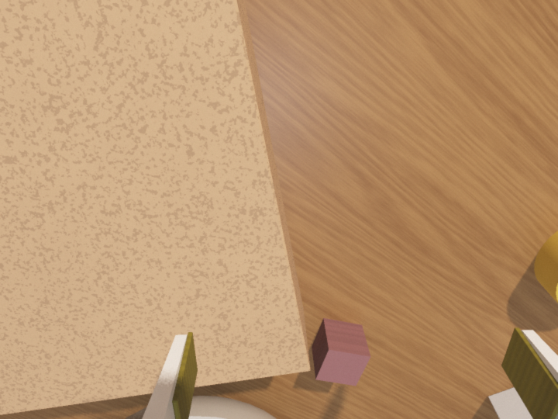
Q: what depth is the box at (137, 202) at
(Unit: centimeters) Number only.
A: 14.8
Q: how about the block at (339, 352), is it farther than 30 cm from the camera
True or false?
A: False.
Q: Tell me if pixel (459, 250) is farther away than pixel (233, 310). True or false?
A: True.
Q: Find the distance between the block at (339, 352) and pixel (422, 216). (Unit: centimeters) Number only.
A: 8.0
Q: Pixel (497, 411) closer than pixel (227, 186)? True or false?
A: False.
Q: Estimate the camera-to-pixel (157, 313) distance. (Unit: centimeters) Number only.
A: 17.3
